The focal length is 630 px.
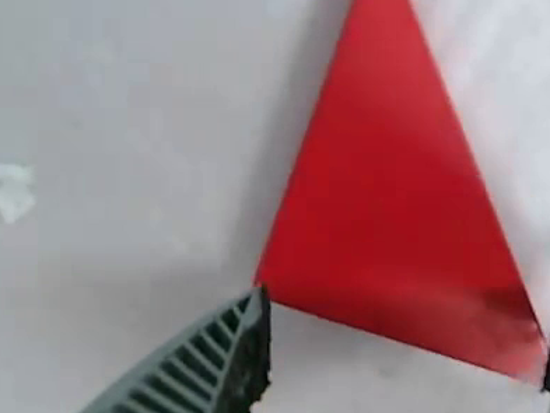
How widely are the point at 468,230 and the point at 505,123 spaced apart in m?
0.021

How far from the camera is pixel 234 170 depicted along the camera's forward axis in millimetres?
121

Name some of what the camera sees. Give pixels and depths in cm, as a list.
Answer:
- red triangle (391,184): 11.2 cm

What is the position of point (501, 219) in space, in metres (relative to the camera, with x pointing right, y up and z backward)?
(0.044, -0.002, -0.121)

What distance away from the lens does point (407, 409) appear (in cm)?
14.2

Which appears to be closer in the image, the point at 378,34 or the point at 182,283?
the point at 378,34

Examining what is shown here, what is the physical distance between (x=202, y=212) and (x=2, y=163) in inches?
1.53

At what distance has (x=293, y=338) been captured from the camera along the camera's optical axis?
137 mm

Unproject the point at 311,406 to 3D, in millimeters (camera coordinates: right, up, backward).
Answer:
(8, -45, -144)

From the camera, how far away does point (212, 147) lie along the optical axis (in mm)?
119

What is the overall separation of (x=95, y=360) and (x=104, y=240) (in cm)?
2.9

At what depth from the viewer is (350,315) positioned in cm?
12.2

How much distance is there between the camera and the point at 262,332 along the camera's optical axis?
0.371 ft

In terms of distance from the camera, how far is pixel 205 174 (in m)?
0.121

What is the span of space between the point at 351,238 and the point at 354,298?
12 millimetres

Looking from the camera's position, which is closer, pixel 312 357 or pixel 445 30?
pixel 445 30

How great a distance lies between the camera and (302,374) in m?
0.140
